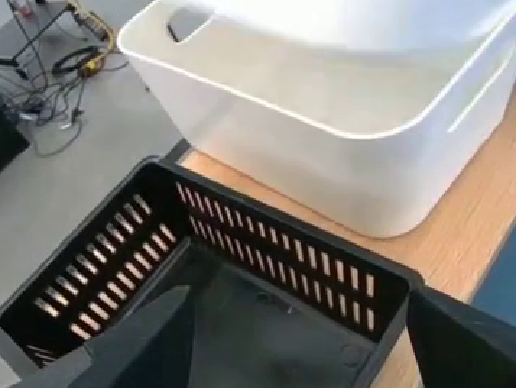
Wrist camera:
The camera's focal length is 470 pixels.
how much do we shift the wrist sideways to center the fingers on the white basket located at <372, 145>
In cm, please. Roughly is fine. right: 3 centimetres
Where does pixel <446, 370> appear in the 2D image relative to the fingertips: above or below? below
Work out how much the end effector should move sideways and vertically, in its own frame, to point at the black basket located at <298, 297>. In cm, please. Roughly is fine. right: 1 centimetre, down: 5 centimetres
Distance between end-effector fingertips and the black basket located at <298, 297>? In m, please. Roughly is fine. around 0.11 metres
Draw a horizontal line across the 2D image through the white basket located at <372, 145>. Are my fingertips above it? no
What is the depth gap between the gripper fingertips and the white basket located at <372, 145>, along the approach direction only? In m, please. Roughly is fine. around 0.07 metres
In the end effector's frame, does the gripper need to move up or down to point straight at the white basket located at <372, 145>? up
